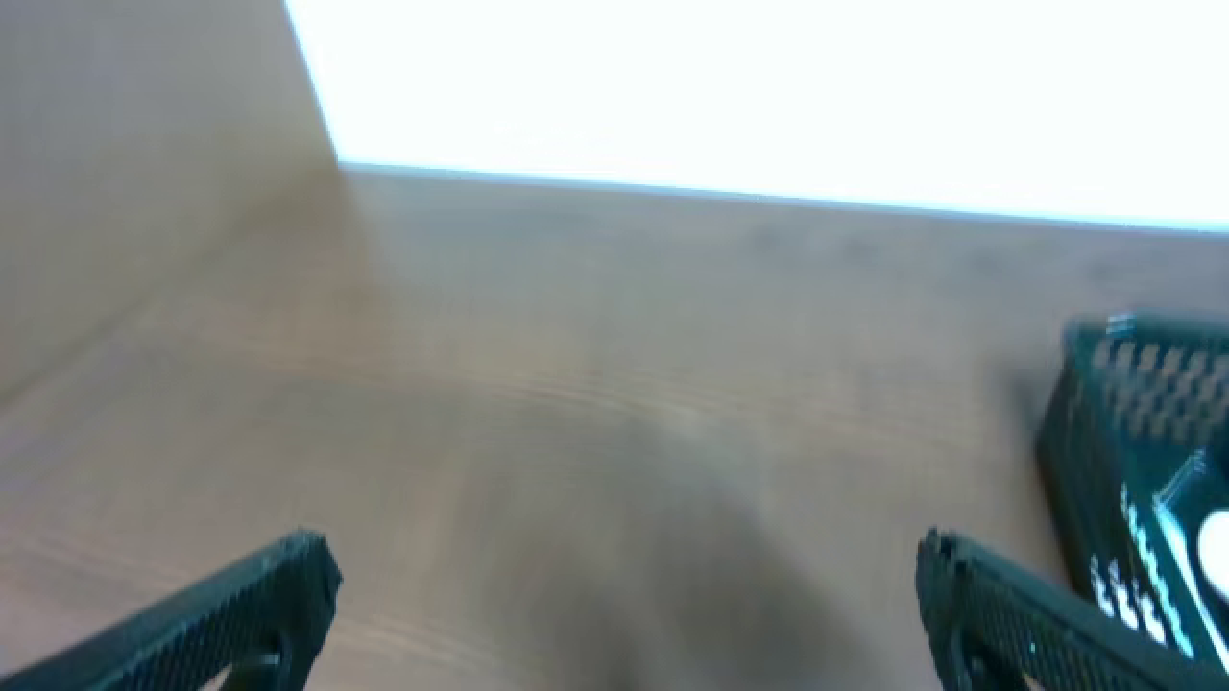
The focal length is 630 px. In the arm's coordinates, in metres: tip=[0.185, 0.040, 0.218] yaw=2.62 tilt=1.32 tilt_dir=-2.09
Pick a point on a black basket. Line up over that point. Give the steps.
Black basket: pixel (1149, 371)
Going straight down, the gripper lands: below the picture
Gap right in the picture ≈ 0.308 m
Gap up in the picture ≈ 0.216 m
Picture right, in the arm's axes = (cos(yaw), sin(yaw)) = (cos(2.62), sin(2.62)) = (-0.867, 0.498)
Picture up, in the arm's axes = (-sin(yaw), cos(yaw)) = (-0.498, -0.867)
Move = gap right × picture right + gap up × picture up = 0.308 × (-0.867, 0.498) + 0.216 × (-0.498, -0.867) = (-0.375, -0.034) m
New position = tip + move = (0.185, 0.040) + (-0.375, -0.034) = (-0.190, 0.006) m
Length of the move = √((-0.375)² + (-0.034)²) = 0.377 m
Lined up before the move (within 0.02 m)? 0.377 ≥ 0.02, so no
